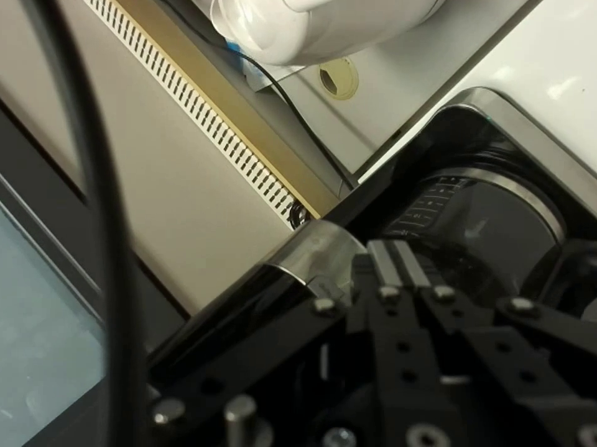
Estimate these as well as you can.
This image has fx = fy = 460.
What's farther from the viewpoint: the spot at (47, 95) or the spot at (365, 321)? The spot at (47, 95)
Estimate the distance between the camera and the spot at (53, 134). 56.4 centimetres
Looking at this photo, what's the depth of the spot at (579, 347)? 10.4 centimetres
Need to know the nearer one: the spot at (319, 104) or the spot at (407, 24). The spot at (407, 24)
Range to the spot at (13, 380)? 54.1 centimetres
Compute the norm of the vector from the spot at (579, 347) to the spot at (47, 95). 62.8 centimetres
In three-dimensional space, how far apart are the spot at (13, 380) and the spot at (53, 134)? 29.7 centimetres
